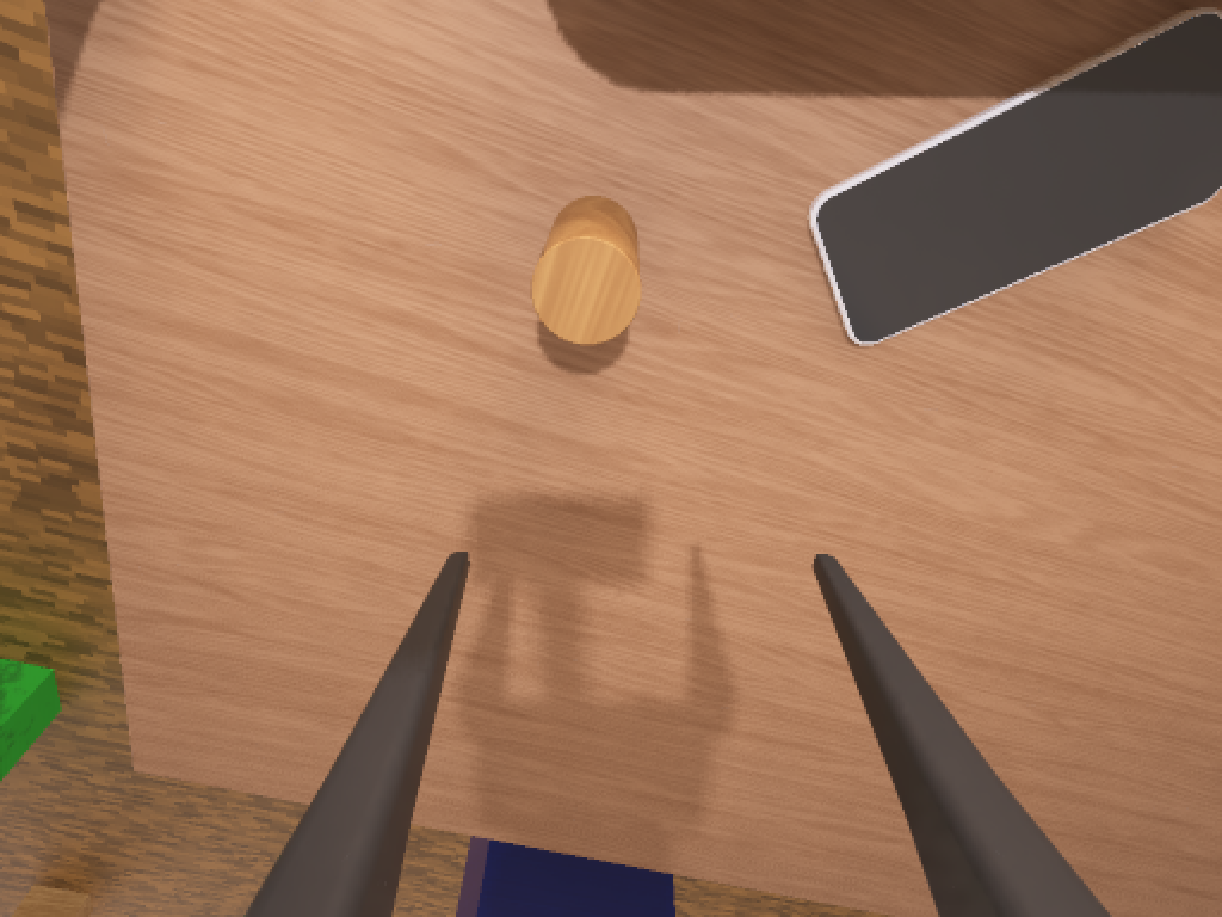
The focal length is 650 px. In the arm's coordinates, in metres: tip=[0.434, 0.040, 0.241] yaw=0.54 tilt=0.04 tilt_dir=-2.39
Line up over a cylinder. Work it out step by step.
Cylinder: pixel (588, 273)
Where the gripper would land: (633, 266)
Offset right in the image ≈ -0.017 m
Offset up in the image ≈ 0.018 m
Image right, in the arm's axes = (cos(yaw), sin(yaw)) = (cos(0.54), sin(0.54)) = (0.858, 0.514)
Image up, in the arm's axes = (-sin(yaw), cos(yaw)) = (-0.514, 0.858)
Move = offset right × image right + offset up × image up = -0.017 × (0.858, 0.514) + 0.018 × (-0.514, 0.858) = (-0.024, 0.007) m
Target = tip + move = (0.434, 0.040) + (-0.024, 0.007) = (0.410, 0.047) m
Distance to move = √((-0.024)² + 0.007²) = 0.025 m
Lined up to begin with (within 0.02 m)? 0.025 ≥ 0.02, so no
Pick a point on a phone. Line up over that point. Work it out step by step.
Phone: pixel (1029, 182)
Where the gripper would land: (633, 266)
Offset right in the image ≈ 0.166 m
Offset up in the image ≈ 0.043 m
Image right, in the arm's axes = (cos(yaw), sin(yaw)) = (cos(0.54), sin(0.54)) = (0.858, 0.514)
Image up, in the arm's axes = (-sin(yaw), cos(yaw)) = (-0.514, 0.858)
Move = offset right × image right + offset up × image up = 0.166 × (0.858, 0.514) + 0.043 × (-0.514, 0.858) = (0.120, 0.122) m
Target = tip + move = (0.434, 0.040) + (0.120, 0.122) = (0.554, 0.162) m
Distance to move = √(0.120² + 0.122²) = 0.171 m
Lined up to begin with (within 0.02 m)? 0.171 ≥ 0.02, so no
